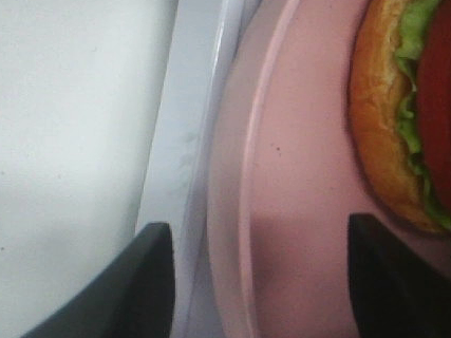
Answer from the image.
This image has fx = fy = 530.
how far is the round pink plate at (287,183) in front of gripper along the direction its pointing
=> 61 millimetres
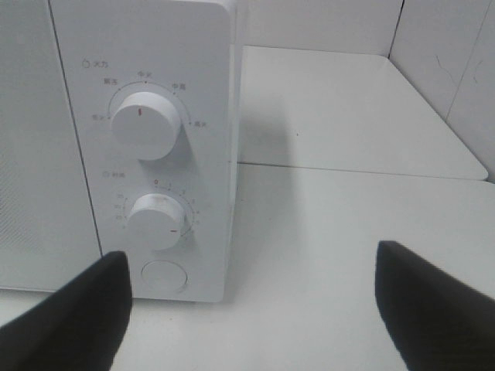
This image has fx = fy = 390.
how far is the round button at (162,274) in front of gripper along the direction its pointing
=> 164 millimetres
